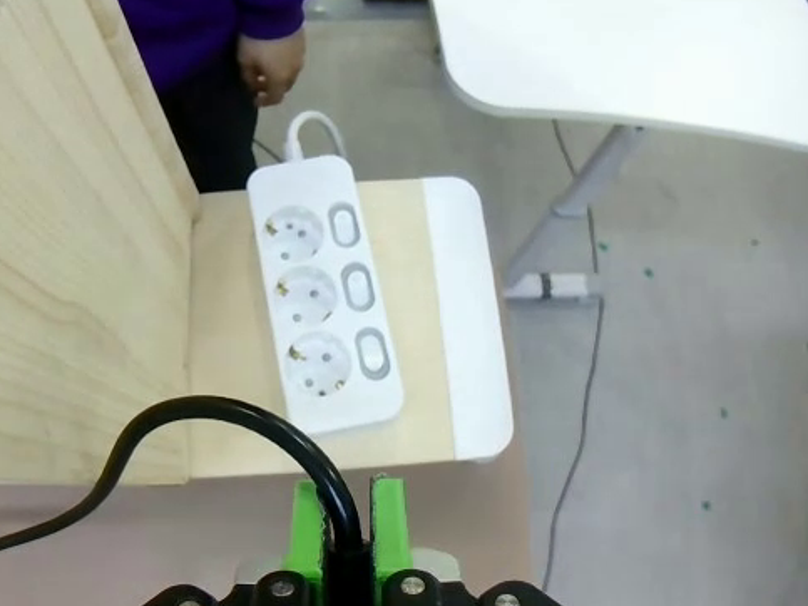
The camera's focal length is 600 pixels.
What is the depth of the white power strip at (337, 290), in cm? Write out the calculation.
Real size: about 6.7 cm
Edges: (267, 305), (377, 283)
Size in pixels = sqrt((377 - 267)^2 + (305 - 283)^2) = 112 px
Depth = focal length * real size / size in pixels = 600 * 6.7 / 112 = 35.9 cm
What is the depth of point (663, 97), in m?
0.521
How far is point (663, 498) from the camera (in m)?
1.301
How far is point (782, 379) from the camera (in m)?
1.366
